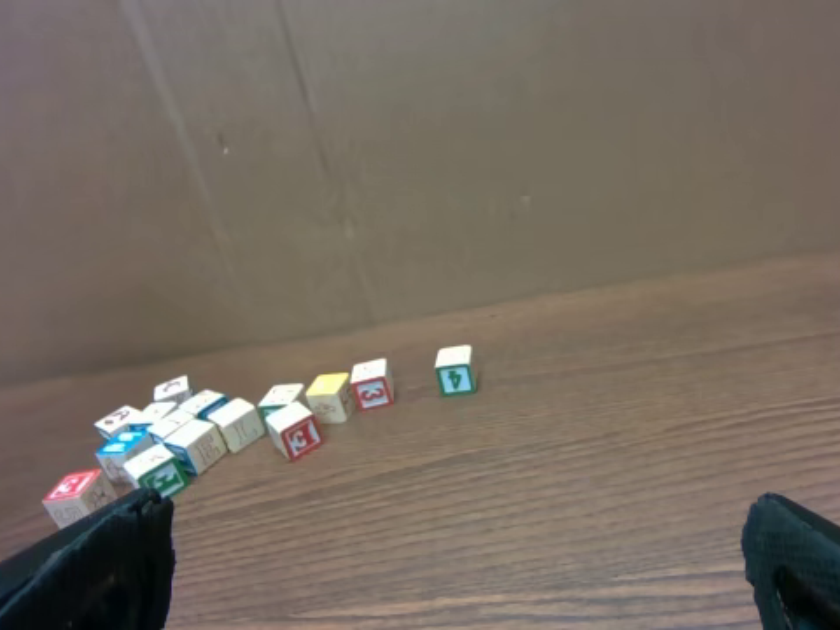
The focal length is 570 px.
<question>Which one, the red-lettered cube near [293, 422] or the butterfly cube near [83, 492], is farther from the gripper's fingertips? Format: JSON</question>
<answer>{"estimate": "butterfly cube"}</answer>
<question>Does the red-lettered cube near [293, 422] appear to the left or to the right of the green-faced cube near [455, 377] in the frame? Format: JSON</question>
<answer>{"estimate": "left"}</answer>
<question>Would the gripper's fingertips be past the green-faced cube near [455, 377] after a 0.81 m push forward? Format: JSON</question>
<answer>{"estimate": true}</answer>
